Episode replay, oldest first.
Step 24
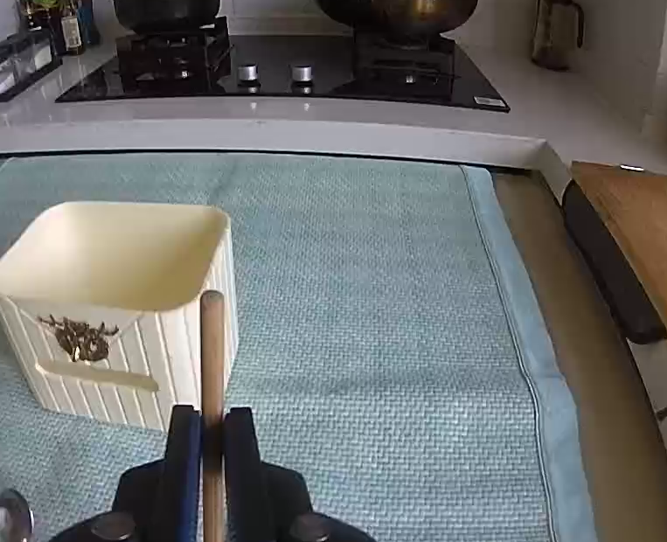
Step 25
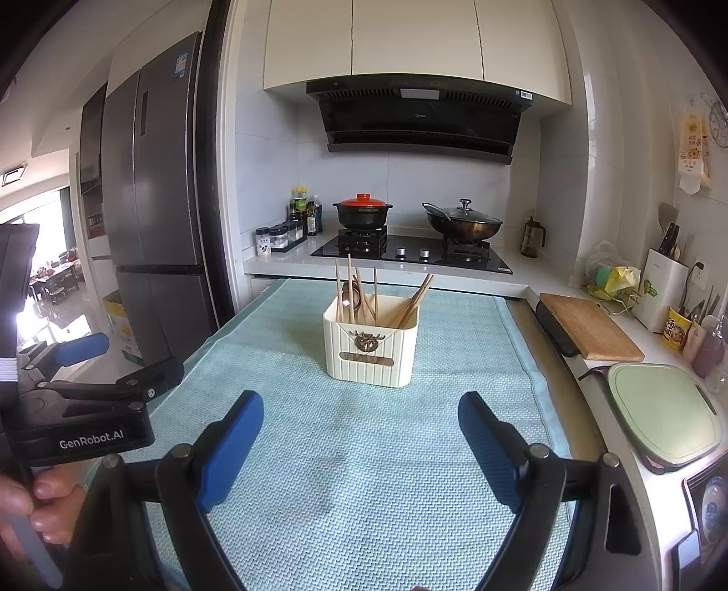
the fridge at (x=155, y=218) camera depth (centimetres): 93.8
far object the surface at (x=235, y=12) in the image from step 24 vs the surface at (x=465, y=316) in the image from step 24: surface at (x=235, y=12) in the image from step 24
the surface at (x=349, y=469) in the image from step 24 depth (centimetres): 37.0
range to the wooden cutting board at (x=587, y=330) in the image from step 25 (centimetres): 50.7
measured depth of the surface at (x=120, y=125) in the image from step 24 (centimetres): 72.6
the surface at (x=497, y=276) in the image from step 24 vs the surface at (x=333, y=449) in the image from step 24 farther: surface at (x=497, y=276) in the image from step 24
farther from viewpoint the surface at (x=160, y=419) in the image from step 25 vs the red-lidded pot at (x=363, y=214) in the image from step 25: red-lidded pot at (x=363, y=214) in the image from step 25
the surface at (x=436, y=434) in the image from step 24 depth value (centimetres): 39.6
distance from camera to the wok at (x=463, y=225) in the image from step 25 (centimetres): 94.4
